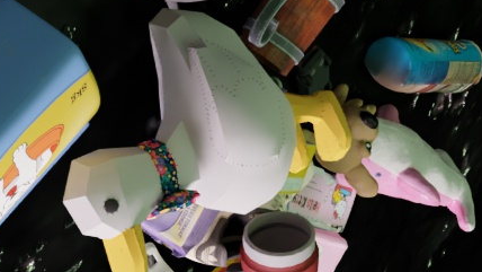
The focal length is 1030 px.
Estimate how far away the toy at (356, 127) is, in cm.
128.0
